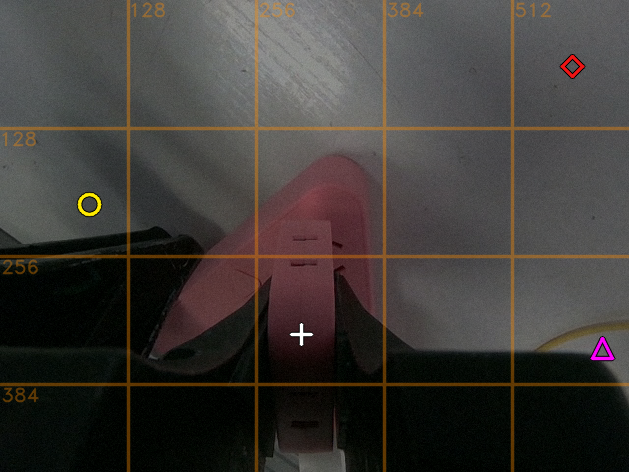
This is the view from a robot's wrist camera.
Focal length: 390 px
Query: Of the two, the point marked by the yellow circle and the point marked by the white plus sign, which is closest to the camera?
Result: The point marked by the white plus sign.
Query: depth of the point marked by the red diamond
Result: 13.2 cm.
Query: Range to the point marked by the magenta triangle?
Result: 18.9 cm.
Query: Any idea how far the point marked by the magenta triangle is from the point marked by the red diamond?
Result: 13.9 cm.
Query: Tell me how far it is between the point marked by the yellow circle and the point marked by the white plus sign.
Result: 19.3 cm.
